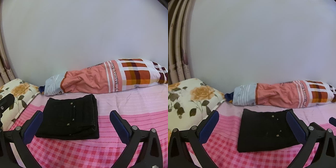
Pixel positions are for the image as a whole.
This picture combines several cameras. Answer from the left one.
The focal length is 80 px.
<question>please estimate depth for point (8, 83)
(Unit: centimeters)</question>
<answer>46.3 cm</answer>
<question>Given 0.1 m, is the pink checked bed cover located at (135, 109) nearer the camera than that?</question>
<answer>no</answer>
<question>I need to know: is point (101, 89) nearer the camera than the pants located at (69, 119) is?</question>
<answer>no</answer>
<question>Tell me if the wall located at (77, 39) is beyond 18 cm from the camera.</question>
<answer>yes</answer>
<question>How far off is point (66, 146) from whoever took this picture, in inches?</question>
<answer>7.7 in</answer>
